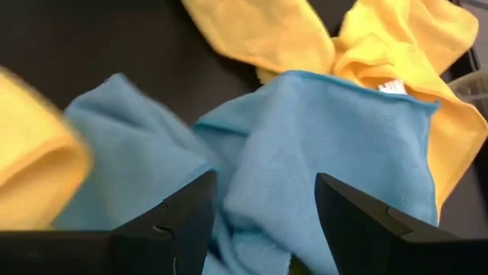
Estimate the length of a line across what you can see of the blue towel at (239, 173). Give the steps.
True span ≈ 22.2 cm
Edges: (92, 173), (429, 173)
Span in pixels = 429 - 92 = 337 px
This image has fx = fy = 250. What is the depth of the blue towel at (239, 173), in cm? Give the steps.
Depth = focal length × true span / span in pixels = 250 × 22.2 / 337 = 16.5 cm
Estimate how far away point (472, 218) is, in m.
0.309
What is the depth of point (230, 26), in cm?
24.3
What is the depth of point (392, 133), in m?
0.171
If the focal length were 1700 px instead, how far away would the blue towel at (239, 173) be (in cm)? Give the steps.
Depth = focal length × true span / span in pixels = 1700 × 22.2 / 337 = 112.0 cm
